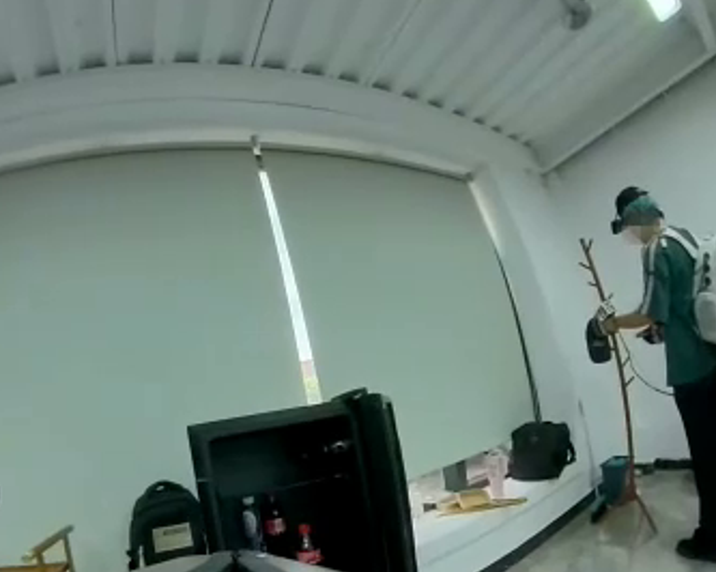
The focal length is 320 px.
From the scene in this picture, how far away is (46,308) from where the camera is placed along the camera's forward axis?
95.3 cm

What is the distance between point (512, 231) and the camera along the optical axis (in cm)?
256.9

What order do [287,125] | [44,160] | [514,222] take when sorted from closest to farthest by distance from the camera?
[44,160] → [287,125] → [514,222]

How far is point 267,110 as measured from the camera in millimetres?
1796

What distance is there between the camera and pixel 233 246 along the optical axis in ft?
4.957

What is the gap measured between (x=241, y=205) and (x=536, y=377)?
7.324 ft

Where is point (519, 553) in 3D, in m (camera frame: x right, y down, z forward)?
(1.019, 1.338, 1.444)

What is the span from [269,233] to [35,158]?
51.22 inches

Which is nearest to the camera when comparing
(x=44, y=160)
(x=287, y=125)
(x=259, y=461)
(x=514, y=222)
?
(x=259, y=461)

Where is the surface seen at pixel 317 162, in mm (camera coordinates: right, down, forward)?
(-213, -745, 2025)

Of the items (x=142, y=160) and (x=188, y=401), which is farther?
(x=142, y=160)

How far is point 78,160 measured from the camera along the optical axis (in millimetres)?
1308

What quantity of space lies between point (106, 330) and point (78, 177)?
85.6 centimetres

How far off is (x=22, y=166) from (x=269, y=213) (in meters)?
1.340

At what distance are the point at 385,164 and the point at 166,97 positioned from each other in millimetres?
1409

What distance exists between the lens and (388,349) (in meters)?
1.712

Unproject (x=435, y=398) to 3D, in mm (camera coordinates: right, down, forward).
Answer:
(440, 582, 1760)

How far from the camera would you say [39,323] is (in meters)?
0.915

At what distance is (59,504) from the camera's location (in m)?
0.666

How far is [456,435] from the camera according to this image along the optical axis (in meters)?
1.755

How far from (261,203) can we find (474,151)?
5.795ft

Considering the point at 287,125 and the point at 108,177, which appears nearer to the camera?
the point at 108,177

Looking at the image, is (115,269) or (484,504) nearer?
(115,269)
